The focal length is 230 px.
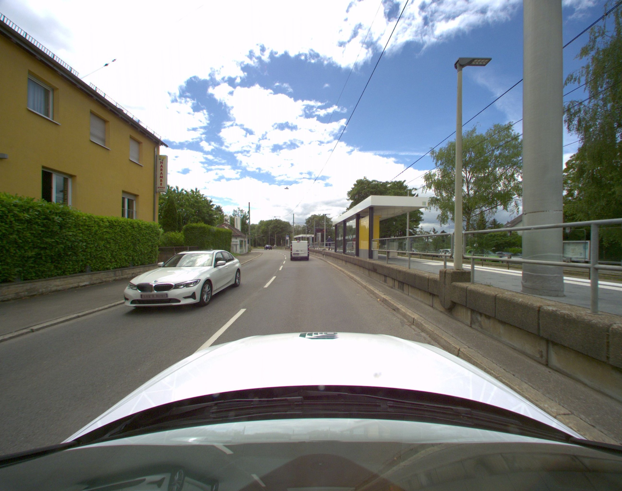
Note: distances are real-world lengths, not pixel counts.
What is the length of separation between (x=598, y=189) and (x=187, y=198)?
28.9 meters

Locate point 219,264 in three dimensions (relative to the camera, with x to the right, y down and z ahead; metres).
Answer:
(-3.07, 0.64, 7.46)

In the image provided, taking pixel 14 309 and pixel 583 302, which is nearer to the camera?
pixel 583 302

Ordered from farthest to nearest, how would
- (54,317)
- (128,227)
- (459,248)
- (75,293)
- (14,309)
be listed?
(128,227) > (75,293) > (14,309) > (54,317) > (459,248)

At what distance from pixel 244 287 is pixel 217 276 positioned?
1.90 metres

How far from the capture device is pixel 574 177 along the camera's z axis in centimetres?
1239

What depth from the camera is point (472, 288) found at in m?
3.65

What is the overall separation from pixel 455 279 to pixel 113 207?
15770mm

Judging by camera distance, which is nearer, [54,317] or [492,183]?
[54,317]

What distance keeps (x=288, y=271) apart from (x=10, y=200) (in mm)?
10472

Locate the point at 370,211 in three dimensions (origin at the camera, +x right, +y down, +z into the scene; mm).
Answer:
(2462, -1453, 10450)

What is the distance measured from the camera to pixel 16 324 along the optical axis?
14.7 feet

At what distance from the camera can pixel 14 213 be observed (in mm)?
5910

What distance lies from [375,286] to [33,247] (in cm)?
999

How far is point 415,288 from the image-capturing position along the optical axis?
582 cm

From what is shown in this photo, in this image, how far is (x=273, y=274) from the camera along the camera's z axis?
1230cm

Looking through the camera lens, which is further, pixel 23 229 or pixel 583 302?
pixel 23 229

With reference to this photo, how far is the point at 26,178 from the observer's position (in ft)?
27.6

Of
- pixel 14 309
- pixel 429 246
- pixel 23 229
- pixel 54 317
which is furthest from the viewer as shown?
pixel 429 246

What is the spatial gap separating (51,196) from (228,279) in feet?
28.1

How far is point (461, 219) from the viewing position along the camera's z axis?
4.39 meters

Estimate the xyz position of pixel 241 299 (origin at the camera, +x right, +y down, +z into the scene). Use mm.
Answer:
(-2146, 1585, 6745)

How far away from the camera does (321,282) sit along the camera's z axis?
9.80 meters
